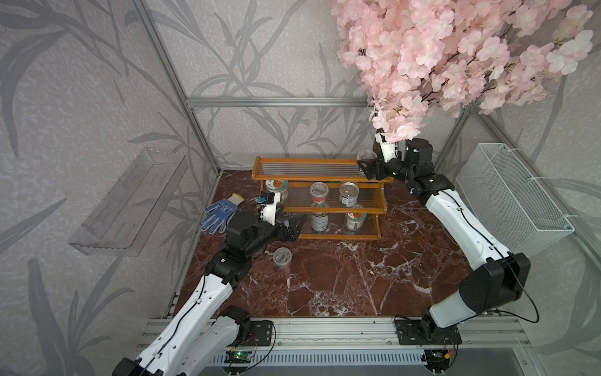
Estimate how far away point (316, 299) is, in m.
0.822
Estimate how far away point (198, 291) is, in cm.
48.2
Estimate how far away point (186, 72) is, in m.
0.885
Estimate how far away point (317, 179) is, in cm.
80.4
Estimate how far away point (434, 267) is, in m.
0.899
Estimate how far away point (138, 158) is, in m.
0.729
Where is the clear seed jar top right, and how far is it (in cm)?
(364, 154), 80.1 cm
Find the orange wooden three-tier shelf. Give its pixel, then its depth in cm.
(338, 201), 89.4 cm
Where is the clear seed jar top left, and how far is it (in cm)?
(282, 255), 86.6 cm
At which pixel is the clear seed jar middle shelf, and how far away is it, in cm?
(319, 190), 86.8 cm
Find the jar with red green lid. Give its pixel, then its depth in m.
(277, 186), 0.850 m
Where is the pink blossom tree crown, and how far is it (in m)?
(408, 75), 0.474 m
